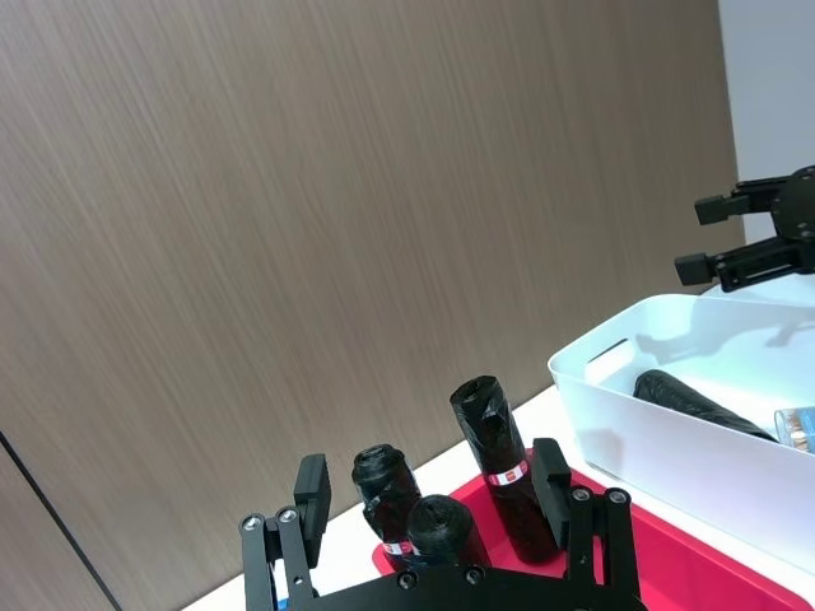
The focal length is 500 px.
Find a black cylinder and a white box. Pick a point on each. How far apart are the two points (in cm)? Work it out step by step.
Black cylinder: pixel (479, 401), depth ≈ 39.0 cm
White box: pixel (745, 353), depth ≈ 51.7 cm
Difference across the image ≈ 29.6 cm
Depth difference = 51.7 − 39.0 = 12.7 cm
Distance = √(difference across the image² + depth difference²) = √(29.6² + 12.7²) = 32.2 cm
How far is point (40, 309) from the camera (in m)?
0.429
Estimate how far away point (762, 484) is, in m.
0.344
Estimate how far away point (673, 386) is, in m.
0.494
